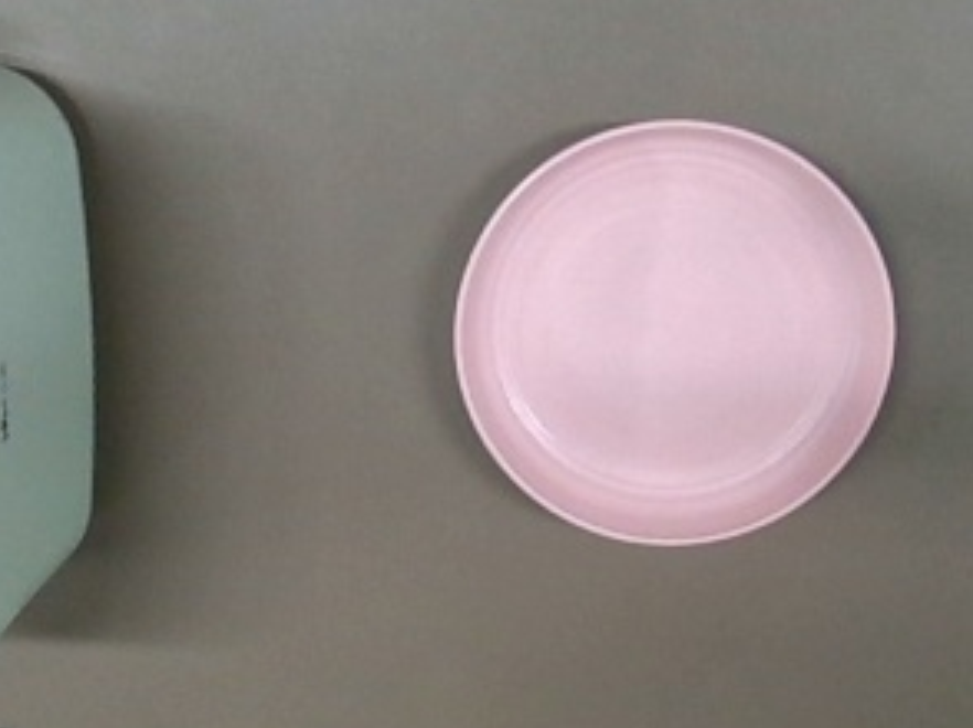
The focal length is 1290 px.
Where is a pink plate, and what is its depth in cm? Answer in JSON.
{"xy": [676, 332], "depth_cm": 60.3}
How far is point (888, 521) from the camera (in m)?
0.619
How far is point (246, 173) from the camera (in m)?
0.597
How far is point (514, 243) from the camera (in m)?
0.594
